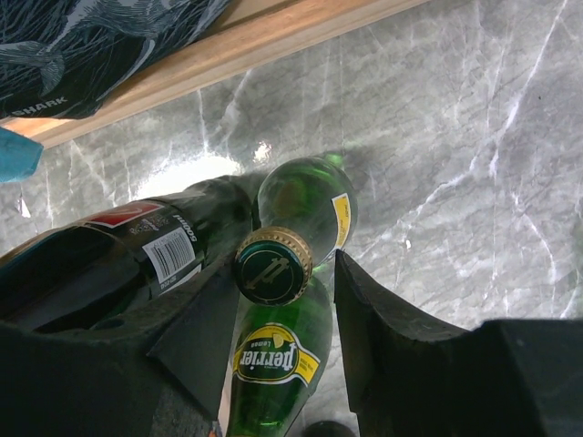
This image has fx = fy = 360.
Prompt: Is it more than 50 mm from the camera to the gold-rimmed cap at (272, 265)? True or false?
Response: True

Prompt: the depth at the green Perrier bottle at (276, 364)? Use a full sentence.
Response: The green Perrier bottle at (276, 364) is at a depth of 202 mm.

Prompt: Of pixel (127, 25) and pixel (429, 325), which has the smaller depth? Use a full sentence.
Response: Of pixel (127, 25) and pixel (429, 325), the shallower in depth is pixel (429, 325).

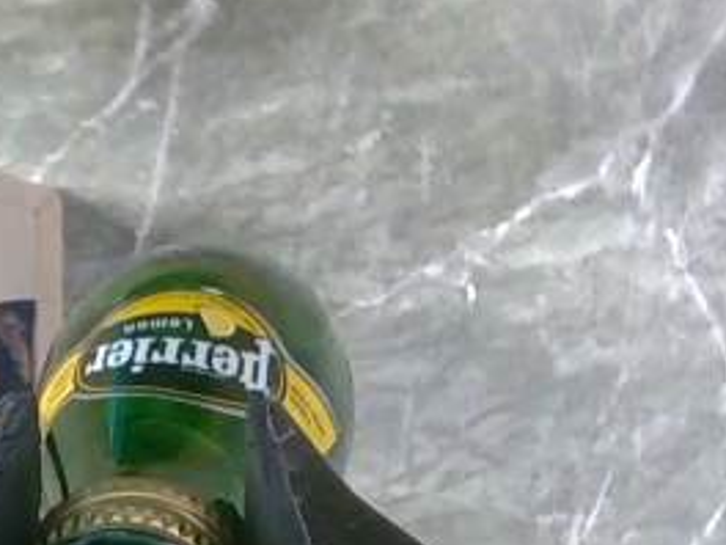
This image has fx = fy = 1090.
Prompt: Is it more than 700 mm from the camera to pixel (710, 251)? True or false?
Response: False

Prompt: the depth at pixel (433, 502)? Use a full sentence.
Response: Pixel (433, 502) is at a depth of 504 mm.

